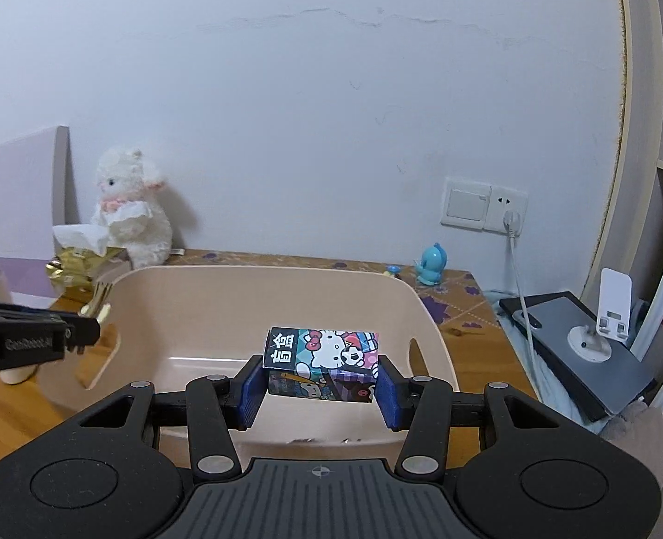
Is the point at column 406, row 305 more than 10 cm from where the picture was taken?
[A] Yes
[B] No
[A]

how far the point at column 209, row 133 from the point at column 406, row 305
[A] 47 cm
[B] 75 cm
[A]

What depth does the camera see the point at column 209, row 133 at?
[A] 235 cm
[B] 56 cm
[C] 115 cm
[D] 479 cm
[B]

